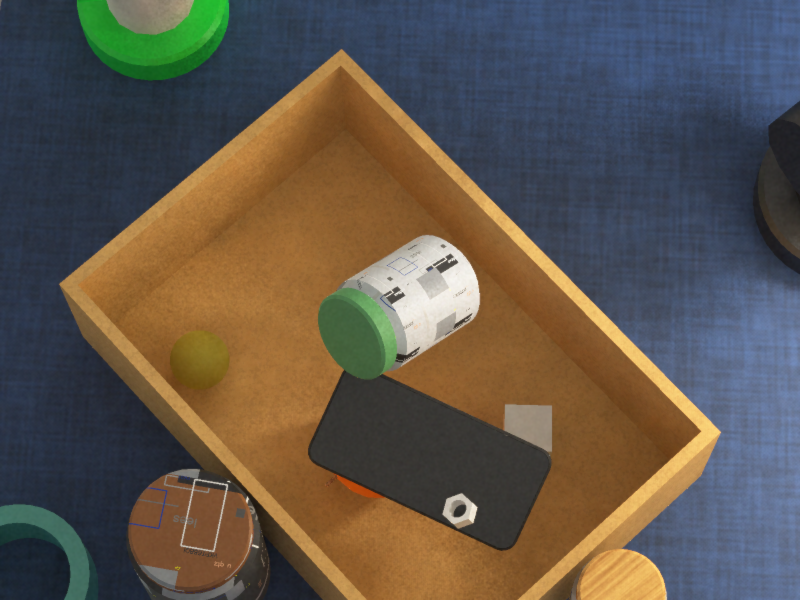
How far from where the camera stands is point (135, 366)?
1.594 metres

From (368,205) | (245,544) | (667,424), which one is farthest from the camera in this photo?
(368,205)

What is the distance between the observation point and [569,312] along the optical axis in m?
1.633

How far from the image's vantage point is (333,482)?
5.536 feet

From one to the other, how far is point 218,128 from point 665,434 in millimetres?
412

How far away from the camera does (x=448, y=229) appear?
1.737m

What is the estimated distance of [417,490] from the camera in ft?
5.267

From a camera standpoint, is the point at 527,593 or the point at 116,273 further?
the point at 116,273

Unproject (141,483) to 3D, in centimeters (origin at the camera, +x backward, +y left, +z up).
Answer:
(-169.2, 18.6, -13.2)

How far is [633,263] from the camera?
5.711ft

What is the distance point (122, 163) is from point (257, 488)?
0.326 metres

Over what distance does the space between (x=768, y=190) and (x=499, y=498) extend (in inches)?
12.52

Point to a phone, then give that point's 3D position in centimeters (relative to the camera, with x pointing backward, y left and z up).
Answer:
(429,456), at (-160.4, -2.0, -10.7)

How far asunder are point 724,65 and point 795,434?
29.3cm

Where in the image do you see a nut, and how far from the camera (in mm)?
(452, 507), 1597 mm

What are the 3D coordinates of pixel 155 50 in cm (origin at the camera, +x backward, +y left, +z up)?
(-176.0, 18.3, 18.6)

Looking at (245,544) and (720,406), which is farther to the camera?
(720,406)

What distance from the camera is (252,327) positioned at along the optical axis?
5.658ft

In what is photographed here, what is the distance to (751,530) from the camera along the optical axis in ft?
5.501
